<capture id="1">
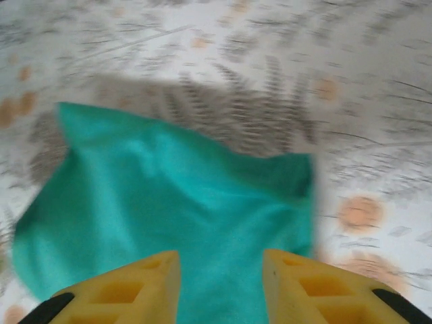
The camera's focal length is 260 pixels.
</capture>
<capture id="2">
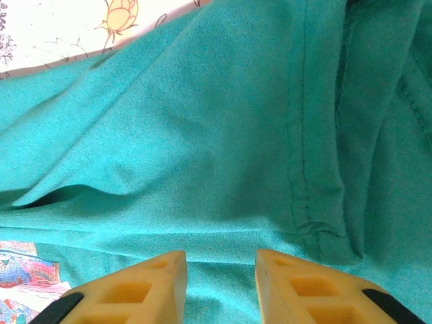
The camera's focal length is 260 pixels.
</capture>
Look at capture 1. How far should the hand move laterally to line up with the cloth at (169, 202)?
3.2 centimetres to the left
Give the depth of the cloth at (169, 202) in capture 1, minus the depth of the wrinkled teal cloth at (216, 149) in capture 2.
5.9 centimetres
